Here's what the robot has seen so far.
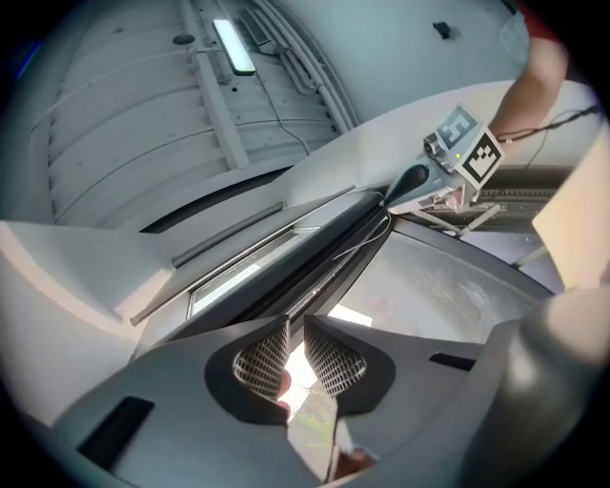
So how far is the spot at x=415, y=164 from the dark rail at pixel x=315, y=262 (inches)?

9.4

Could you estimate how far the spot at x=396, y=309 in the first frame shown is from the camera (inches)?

9.4

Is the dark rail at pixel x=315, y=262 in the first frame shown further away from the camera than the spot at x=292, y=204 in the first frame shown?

Nope

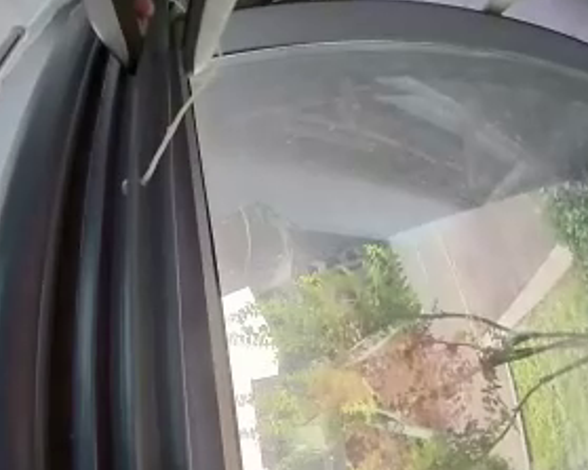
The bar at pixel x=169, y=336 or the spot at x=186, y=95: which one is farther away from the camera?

spot at x=186, y=95

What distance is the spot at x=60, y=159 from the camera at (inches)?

5.8

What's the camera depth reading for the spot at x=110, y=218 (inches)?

5.3

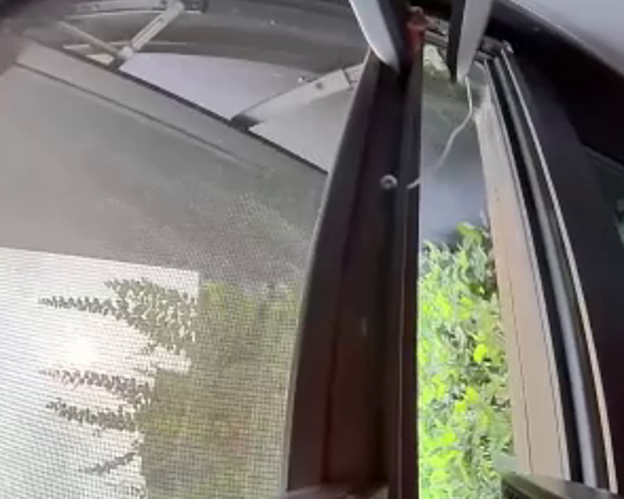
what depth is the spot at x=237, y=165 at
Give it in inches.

22.6

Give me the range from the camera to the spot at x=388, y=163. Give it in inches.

5.7

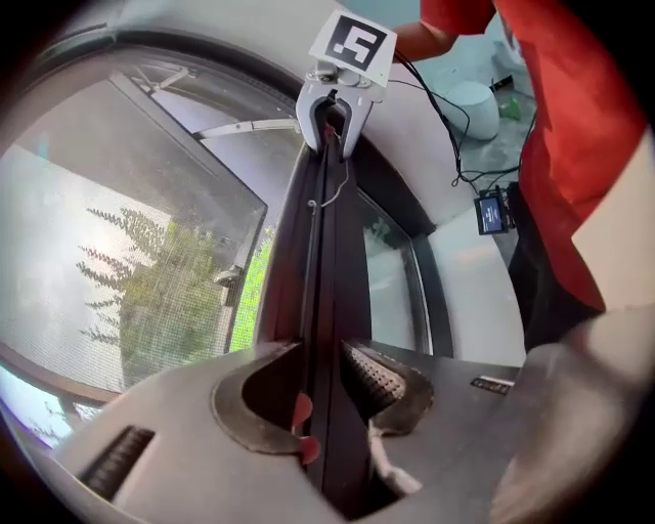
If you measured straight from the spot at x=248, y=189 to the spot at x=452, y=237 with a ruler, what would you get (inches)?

35.0

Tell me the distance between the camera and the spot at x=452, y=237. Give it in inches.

23.8

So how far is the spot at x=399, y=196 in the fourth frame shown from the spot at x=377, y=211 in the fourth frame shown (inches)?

3.9

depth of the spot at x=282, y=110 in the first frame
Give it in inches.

49.6

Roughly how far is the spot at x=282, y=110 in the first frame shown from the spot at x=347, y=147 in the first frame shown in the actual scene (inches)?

56.3

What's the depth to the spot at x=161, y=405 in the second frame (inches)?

3.6

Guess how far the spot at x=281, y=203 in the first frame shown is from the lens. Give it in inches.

38.3

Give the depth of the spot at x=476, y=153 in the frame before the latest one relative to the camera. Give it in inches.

21.7

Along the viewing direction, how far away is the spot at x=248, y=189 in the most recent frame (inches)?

19.6

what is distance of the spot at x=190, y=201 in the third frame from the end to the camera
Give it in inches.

5.8

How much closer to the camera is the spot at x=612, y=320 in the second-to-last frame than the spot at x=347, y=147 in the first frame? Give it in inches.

13.5

